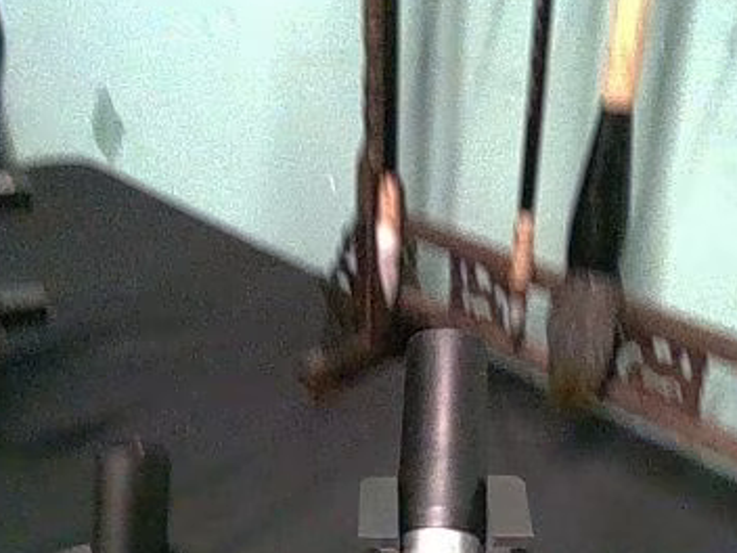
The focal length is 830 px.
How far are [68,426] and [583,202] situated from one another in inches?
11.82

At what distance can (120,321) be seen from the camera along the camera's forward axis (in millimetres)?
554

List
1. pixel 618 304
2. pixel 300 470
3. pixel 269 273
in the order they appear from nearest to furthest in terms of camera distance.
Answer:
pixel 618 304 < pixel 300 470 < pixel 269 273

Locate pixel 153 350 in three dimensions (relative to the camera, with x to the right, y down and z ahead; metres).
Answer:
(-0.133, 0.046, 0.521)

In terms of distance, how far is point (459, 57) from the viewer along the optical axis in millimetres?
452

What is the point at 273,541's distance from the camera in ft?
1.24

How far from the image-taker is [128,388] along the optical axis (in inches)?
19.17

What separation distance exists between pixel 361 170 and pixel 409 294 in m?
0.07

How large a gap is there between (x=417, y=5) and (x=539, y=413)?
23.9cm

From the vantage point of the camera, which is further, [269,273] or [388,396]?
[269,273]

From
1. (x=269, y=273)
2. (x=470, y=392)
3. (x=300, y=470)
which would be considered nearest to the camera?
(x=470, y=392)

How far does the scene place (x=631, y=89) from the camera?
30.5cm

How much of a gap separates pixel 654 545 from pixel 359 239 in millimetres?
210

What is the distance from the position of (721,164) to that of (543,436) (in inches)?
6.66

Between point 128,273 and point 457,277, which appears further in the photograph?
point 128,273

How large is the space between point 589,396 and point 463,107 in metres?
0.18

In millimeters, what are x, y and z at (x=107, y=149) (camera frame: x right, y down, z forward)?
(-256, -125, 816)

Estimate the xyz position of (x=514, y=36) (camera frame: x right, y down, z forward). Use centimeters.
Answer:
(7.6, -12.5, 42.2)

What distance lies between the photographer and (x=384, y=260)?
1.431 feet

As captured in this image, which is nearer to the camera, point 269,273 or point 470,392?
point 470,392

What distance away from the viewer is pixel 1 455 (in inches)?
17.12

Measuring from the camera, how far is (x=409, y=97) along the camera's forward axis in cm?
48.8

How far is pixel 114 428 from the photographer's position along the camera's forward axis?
1.486 feet
